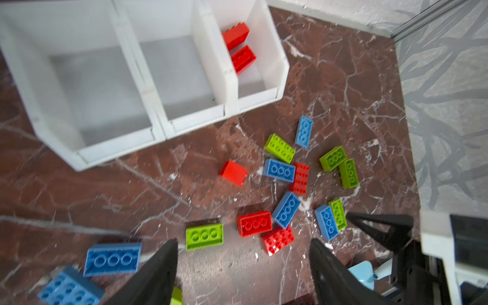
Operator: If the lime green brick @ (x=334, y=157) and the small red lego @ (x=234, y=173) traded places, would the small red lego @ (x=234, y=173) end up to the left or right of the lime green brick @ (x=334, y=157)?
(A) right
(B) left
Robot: (A) right
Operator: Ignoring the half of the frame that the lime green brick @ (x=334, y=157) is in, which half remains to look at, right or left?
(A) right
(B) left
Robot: (B) left
